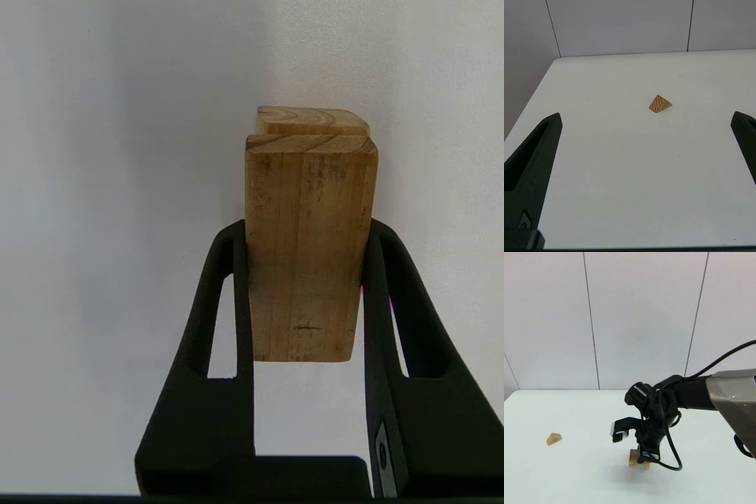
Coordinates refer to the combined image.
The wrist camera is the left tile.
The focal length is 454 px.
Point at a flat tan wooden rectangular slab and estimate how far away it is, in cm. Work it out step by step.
Location: (307, 245)
Edges: (248, 246), (364, 248)
Size in the image = sqrt((364 - 248)**2 + (248 - 246)**2) = 116 px
Actual size ~ 3.1 cm
Depth = focal length * actual size / size in the image = 454 * 3.1 / 116 = 12.1 cm
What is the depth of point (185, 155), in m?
0.173
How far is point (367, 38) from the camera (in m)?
0.160
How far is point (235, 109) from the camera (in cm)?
16.7
